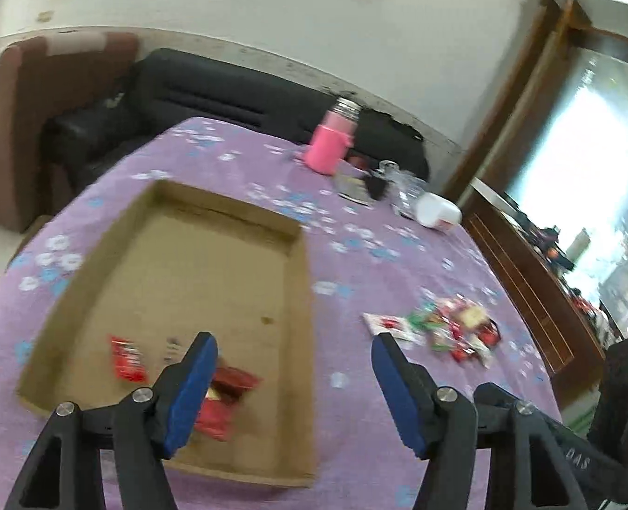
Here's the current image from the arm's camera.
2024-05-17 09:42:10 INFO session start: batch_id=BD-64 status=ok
[request] How far away does the pink bottle at 328,144 sit from the point where this was shot?
[reply] Approx. 62.0 cm.
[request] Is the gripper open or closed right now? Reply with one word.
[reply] Open
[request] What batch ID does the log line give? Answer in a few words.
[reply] BD-64
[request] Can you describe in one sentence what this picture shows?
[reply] A gripper with blue-padded fingers reaches over a table with a purple floral cloth, holding a shallow cardboard box with red packets in it, a pile of small colorful packets, a pink bottle and a white cup, with a black sofa behind.
[request] Quick check: how far is the black sofa at 214,89 from the wooden cabinet at 531,284?
[reply] Approx. 177.2 cm.
[request] distance from camera to the black sofa at 214,89?
[reply] Approx. 125.1 cm.
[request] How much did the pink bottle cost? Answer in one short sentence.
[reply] I can't tell its price from the photo.
